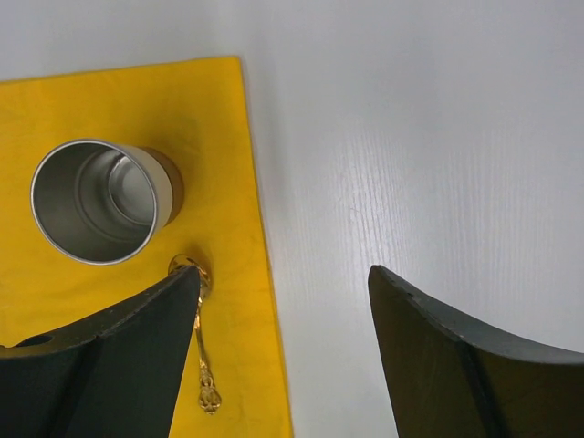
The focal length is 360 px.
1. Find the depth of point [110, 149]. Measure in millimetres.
258 mm.
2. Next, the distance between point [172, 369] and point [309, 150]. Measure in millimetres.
213 mm.
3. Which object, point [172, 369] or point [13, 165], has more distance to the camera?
Point [13, 165].
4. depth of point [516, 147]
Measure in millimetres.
293 mm.
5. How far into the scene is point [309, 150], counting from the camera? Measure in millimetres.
291 mm.
